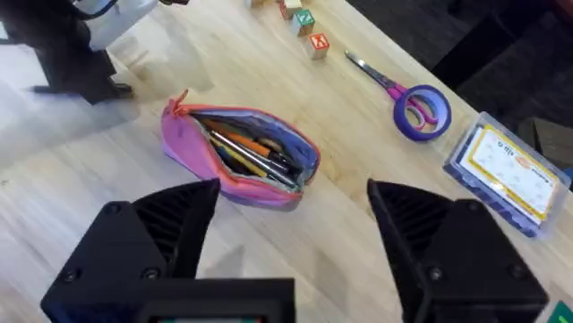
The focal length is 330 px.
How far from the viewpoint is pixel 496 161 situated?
55.2cm

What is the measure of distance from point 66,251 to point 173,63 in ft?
1.019

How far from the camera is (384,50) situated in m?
0.633

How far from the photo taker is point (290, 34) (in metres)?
0.600

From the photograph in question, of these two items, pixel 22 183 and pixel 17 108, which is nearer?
pixel 22 183

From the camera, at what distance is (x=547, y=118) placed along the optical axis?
6.144 feet

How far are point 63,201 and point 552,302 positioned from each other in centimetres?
74.9

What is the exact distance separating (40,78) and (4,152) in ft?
0.390

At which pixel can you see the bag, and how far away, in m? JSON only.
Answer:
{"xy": [238, 161], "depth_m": 0.471}

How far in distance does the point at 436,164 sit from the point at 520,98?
5.666 ft

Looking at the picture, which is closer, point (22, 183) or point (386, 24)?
point (22, 183)

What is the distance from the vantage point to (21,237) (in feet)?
1.344

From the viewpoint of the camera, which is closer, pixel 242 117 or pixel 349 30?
pixel 242 117

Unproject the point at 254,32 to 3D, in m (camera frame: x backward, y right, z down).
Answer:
(-0.585, -0.064, -0.222)

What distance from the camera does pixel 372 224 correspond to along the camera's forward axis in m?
0.509

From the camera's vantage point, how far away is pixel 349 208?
1.677ft

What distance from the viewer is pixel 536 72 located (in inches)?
78.00

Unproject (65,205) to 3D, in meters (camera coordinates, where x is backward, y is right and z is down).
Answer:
(-0.431, -0.296, 0.064)
